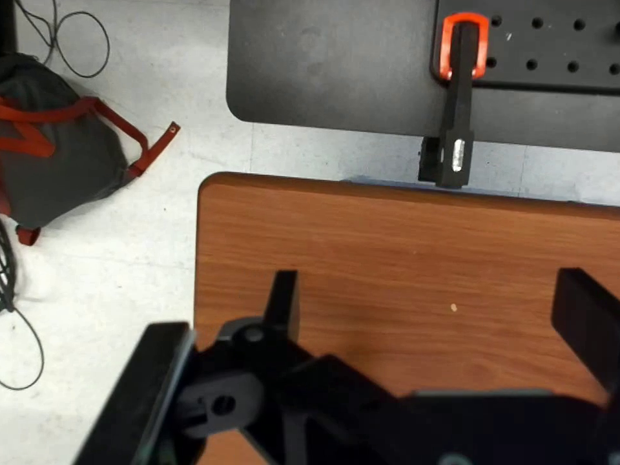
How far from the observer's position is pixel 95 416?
4.371 feet

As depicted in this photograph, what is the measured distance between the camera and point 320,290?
0.35 m

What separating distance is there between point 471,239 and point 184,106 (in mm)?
982

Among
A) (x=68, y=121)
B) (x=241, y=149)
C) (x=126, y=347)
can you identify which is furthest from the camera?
(x=126, y=347)

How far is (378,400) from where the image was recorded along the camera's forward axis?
0.09 metres

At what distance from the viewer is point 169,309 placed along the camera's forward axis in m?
1.25

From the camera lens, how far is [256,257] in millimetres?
353

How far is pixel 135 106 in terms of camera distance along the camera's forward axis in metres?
1.18

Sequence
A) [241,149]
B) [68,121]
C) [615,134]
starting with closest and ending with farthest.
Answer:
[615,134], [68,121], [241,149]

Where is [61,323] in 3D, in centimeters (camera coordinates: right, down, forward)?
(-65.0, 24.1, 130.6)

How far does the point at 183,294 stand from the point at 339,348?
3.111ft

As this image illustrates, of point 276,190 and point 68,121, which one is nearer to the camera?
point 276,190

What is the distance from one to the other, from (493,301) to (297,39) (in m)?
0.23

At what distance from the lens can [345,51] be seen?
32.5 cm

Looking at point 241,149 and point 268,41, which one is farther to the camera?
point 241,149

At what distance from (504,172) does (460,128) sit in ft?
2.68

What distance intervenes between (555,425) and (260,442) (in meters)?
0.06

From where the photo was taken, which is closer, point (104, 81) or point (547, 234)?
point (547, 234)

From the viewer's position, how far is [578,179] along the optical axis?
3.312ft

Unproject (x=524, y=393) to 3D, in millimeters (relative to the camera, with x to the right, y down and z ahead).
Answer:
(44, 33, 95)

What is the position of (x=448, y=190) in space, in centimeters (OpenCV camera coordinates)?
(9.7, -2.9, 32.6)

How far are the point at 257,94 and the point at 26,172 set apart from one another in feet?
2.83

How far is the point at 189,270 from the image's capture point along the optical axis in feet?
4.01
